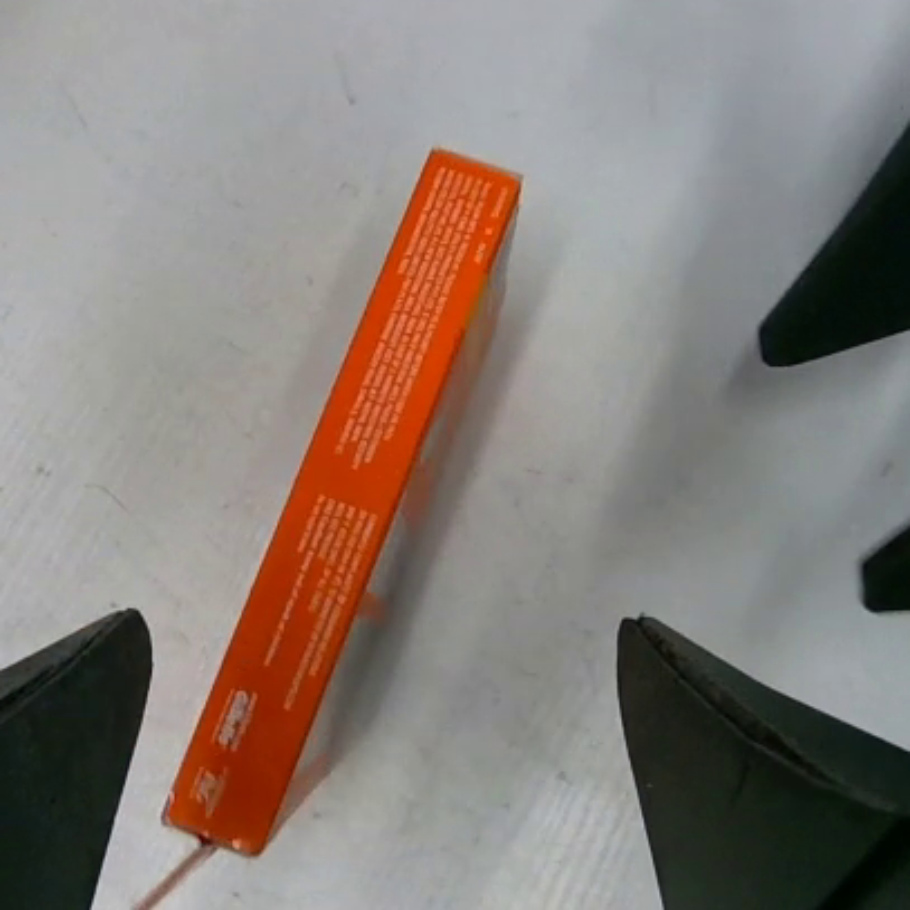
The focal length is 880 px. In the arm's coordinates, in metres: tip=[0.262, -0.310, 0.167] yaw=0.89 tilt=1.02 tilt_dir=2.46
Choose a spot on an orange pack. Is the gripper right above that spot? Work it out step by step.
Orange pack: pixel (363, 486)
Where the gripper would land: (405, 641)
Error right in the image ≈ -0.008 m
Error up in the image ≈ 0.035 m
Image right, in the arm's axes = (cos(yaw), sin(yaw)) = (cos(0.89), sin(0.89)) = (0.629, 0.777)
Image up, in the arm's axes = (-sin(yaw), cos(yaw)) = (-0.777, 0.629)
Move = error right × image right + error up × image up = -0.008 × (0.629, 0.777) + 0.035 × (-0.777, 0.629) = (-0.032, 0.016) m
Goal = tip + move = (0.262, -0.310) + (-0.032, 0.016) = (0.230, -0.294) m
Distance to move = √((-0.032)² + 0.016²) = 0.036 m
Lined up (within 0.02 m)? 0.036 ≥ 0.02, so no
